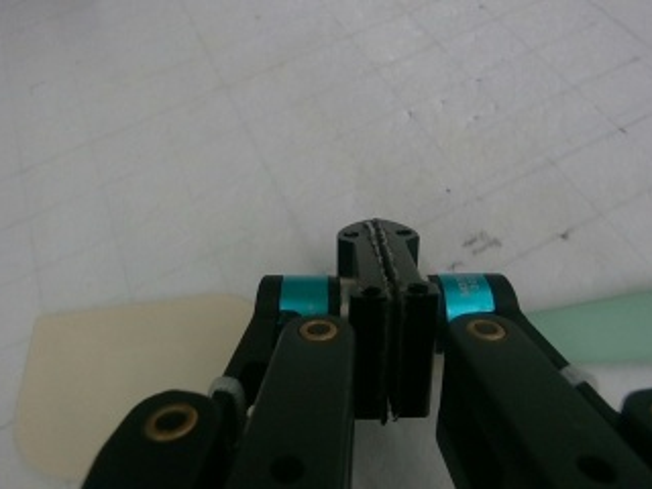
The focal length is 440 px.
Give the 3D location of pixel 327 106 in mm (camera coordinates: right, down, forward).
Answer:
(0, -45, 144)

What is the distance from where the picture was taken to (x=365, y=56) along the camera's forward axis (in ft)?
0.50

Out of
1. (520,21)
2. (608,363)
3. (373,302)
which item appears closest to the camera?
(373,302)

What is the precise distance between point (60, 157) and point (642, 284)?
0.17 m

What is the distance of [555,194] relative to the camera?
0.392 feet

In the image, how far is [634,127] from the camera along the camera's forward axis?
0.417ft

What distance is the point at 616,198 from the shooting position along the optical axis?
117 millimetres

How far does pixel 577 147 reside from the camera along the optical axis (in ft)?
0.41

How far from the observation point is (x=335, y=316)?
0.07m

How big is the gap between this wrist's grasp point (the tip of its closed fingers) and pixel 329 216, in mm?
20

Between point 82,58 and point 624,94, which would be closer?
point 624,94

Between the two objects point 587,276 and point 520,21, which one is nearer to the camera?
point 587,276

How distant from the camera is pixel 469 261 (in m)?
0.11

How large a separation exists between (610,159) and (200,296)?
0.390 ft

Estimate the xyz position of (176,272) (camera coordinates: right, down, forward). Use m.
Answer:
(-0.041, 0.007, 0.121)

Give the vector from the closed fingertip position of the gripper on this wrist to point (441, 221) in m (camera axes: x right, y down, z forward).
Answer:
(0.022, -0.013, 0.007)

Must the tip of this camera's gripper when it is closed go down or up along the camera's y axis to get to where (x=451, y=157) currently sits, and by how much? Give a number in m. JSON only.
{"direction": "up", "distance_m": 0.032}

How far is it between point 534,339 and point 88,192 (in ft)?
0.43

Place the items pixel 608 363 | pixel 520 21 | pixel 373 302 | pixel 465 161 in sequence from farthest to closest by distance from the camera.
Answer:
pixel 520 21 > pixel 465 161 > pixel 608 363 > pixel 373 302

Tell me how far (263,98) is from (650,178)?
4.61 inches

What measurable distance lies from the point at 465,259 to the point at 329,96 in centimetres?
7.1

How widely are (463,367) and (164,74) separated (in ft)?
0.48

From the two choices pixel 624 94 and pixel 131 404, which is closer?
pixel 131 404

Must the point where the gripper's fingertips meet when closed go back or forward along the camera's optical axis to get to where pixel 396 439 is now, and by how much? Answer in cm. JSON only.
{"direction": "back", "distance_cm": 1.8}

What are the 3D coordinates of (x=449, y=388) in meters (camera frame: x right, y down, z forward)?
(0.019, 0.022, 0.068)

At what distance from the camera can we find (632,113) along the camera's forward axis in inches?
5.11

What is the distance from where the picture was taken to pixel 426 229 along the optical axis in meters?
0.12
